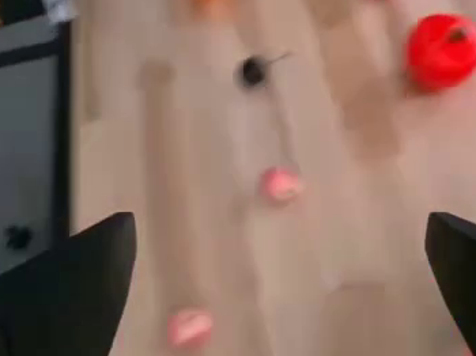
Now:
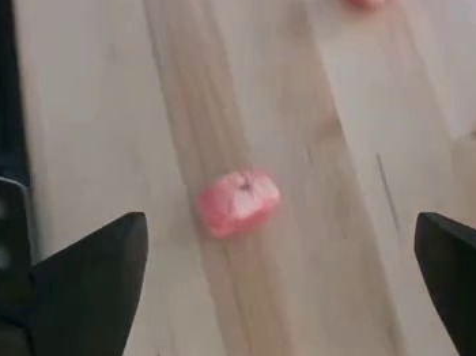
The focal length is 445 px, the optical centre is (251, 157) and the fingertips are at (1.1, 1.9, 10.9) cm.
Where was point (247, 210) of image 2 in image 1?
[186, 336]
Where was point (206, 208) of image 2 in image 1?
[165, 332]
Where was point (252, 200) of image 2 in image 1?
[190, 330]
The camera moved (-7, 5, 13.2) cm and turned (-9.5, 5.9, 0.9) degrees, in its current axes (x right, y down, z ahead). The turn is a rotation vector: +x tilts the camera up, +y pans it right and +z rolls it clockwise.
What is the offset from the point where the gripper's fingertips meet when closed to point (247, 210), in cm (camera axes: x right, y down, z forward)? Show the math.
Match in image 1: (186, 336)
Lens distortion: small
With the camera's turn undone = (186, 336) rotated by (9.5, -5.9, -0.9) degrees = (145, 259)
Parallax in x = 145 - 247 = -102 px
Pixels from centre = 145 - 251 = -106 px
Depth = (focal length · move right - pixels from centre · move ahead) / parallax = (445 · (-7) - (-106) · 13.2) / (-102) = (-3115 - (-1399.2)) / (-102) = -1715.8 / (-102) = 16.8 cm
Right of the camera = (x - centre x) · depth / focal length = (247 - 251) · 16.8 / 445 = -0.2 cm
Down from the camera = (y - centre y) · depth / focal length = (210 - 157) · 16.8 / 445 = 2.0 cm
From the fingertips = (right, down, depth) - fingertips = (-0.2, 2.0, 16.8) - (1.1, 1.9, 10.9) = (-1.3, 0.1, 5.9) cm
Between the fingers? no
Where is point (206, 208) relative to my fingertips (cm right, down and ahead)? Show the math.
Match in image 1: (165, 332)
Lens distortion: small
With the camera's turn undone = (165, 332) rotated by (9.5, -5.9, -0.9) degrees = (124, 256)
Parallax in x = 124 - 206 = -82 px
Pixels from centre = 124 - 251 = -127 px
Depth = (focal length · move right - pixels from centre · move ahead) / parallax = (445 · (-7) - (-127) · 13.2) / (-82) = (-3115 - (-1676.4)) / (-82) = -1438.6 / (-82) = 17.5 cm
Right of the camera = (x - centre x) · depth / focal length = (206 - 251) · 17.5 / 445 = -1.8 cm
Down from the camera = (y - centre y) · depth / focal length = (208 - 157) · 17.5 / 445 = 2.0 cm
From the fingertips = (right, down, depth) - fingertips = (-1.8, 2.0, 17.5) - (1.1, 1.9, 10.9) = (-2.9, 0.1, 6.6) cm
Between the fingers? no
